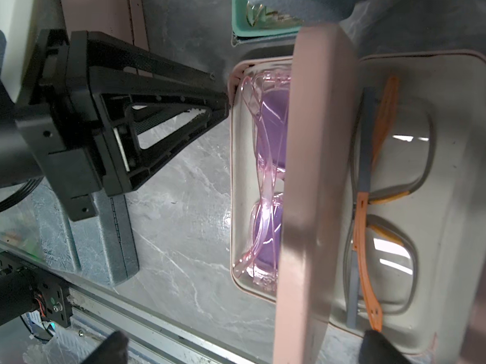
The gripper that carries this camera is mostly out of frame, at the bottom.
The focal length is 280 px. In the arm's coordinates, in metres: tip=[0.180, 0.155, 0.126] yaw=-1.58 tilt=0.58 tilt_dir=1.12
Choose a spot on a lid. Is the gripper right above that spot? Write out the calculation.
Lid: at (322, 111)
Where the gripper would land: (275, 294)
Gap right in the image ~ 0.014 m
Gap up in the image ~ 0.074 m
Image right, in the arm's axes = (cos(yaw), sin(yaw)) = (cos(-1.58), sin(-1.58)) = (-0.009, -1.000)
Image up, in the arm's axes = (-sin(yaw), cos(yaw)) = (1.000, -0.009)
Move = gap right * image right + gap up * image up = 0.014 * (-0.009, -1.000) + 0.074 * (1.000, -0.009) = (0.074, -0.015) m
Goal = tip + move = (0.180, 0.155) + (0.074, -0.015) = (0.254, 0.140) m
Length of the move = sqrt(0.074**2 + (-0.015)**2) = 0.076 m
Lined up (within 0.02 m)? 0.076 >= 0.02, so no
